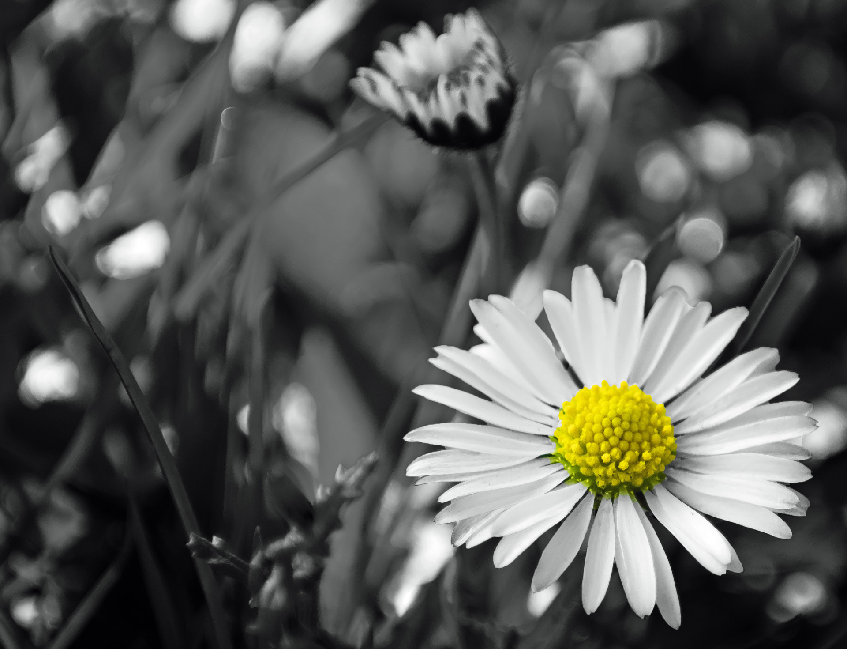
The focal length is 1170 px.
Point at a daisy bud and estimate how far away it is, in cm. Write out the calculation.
Position in the image: (444, 83)
Opposite edges: (358, 69), (514, 95)
Size in the image = √((514 − 358)² + (95 − 69)²) = 158 px
True size ≈ 1.1 cm
Distance from the camera = focal length × true size / size in the image = 1170 × 1.1 / 158 = 8.1 cm
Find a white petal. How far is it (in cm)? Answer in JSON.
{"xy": [481, 439], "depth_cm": 7.3}
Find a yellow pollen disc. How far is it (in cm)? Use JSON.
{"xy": [614, 439], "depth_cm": 7.2}
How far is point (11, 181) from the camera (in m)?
0.111
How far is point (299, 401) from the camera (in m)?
0.109
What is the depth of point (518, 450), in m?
0.075
